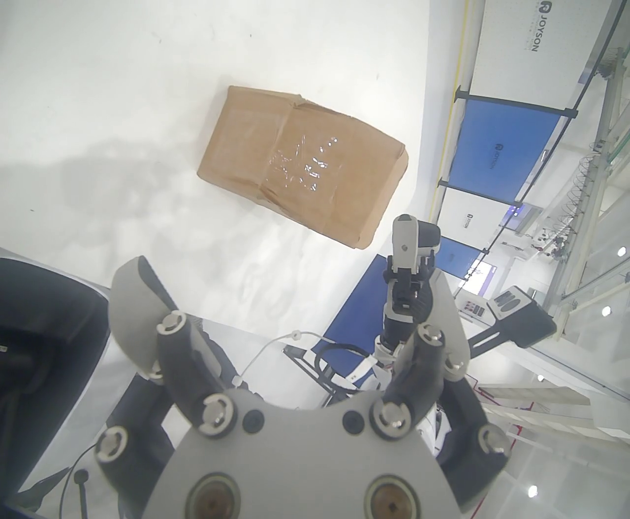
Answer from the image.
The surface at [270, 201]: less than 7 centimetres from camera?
no
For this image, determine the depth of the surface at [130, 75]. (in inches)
Roughly 5.4 inches from the viewpoint.
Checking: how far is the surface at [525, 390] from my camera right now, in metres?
I'd estimate 4.924 metres.
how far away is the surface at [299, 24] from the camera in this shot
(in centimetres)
20.7 centimetres, roughly.
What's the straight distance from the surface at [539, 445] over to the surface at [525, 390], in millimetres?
roughly 1161 millimetres
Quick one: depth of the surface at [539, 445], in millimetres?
I'd say 4065 millimetres.
